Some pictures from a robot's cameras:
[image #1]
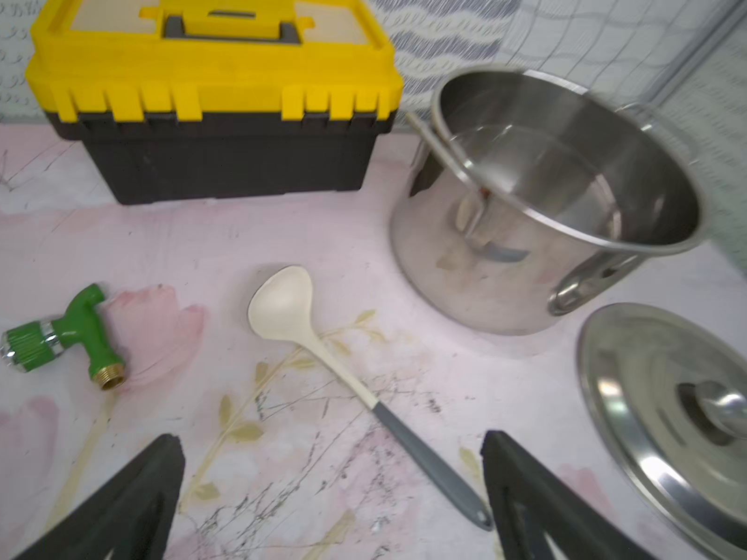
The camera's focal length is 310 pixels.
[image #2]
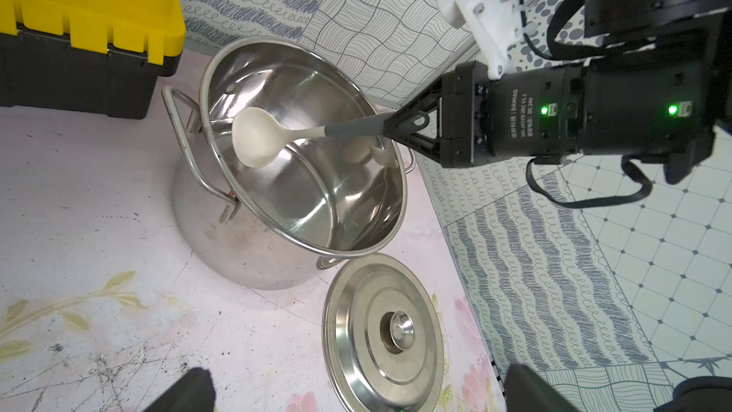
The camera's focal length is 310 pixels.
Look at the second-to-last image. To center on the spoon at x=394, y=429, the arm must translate right.
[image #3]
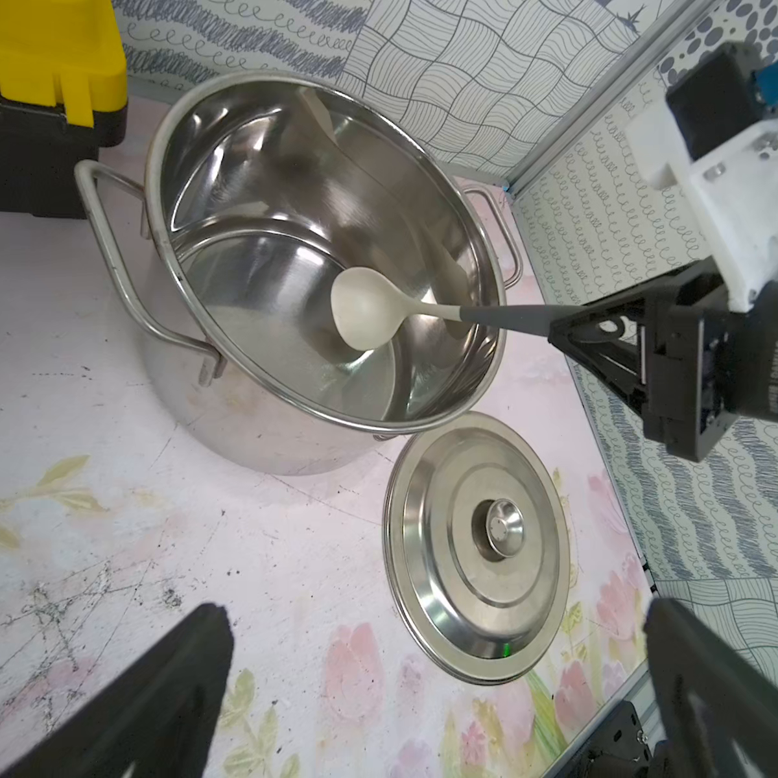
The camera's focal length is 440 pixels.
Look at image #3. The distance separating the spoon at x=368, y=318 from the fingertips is 14.2 inches.
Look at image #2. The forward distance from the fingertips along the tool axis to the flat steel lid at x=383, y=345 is 10.9 inches.
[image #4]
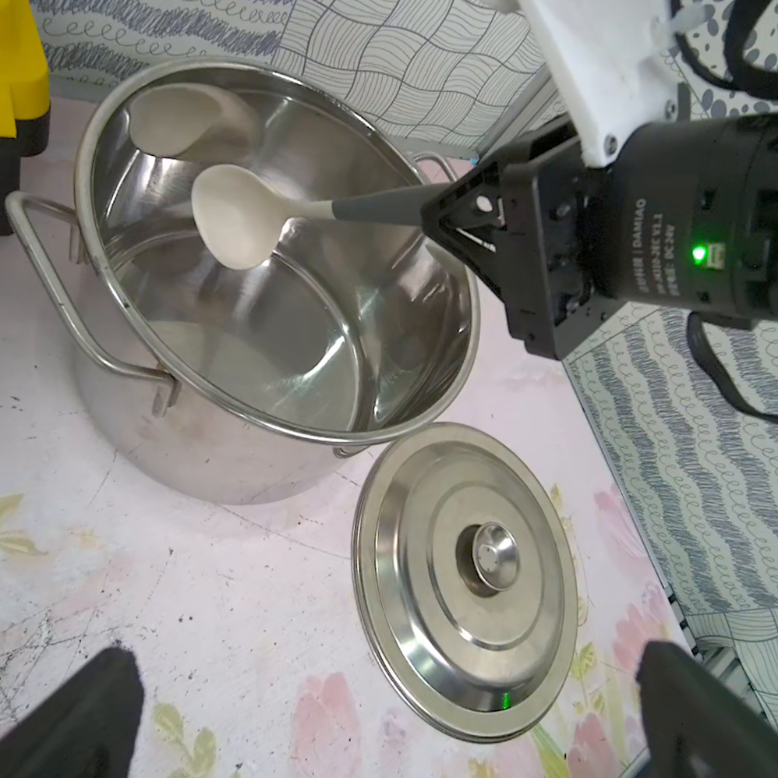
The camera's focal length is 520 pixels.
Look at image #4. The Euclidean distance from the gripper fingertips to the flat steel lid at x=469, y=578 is 16.0 inches.
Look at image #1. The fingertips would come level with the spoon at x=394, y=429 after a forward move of 5.6 inches.
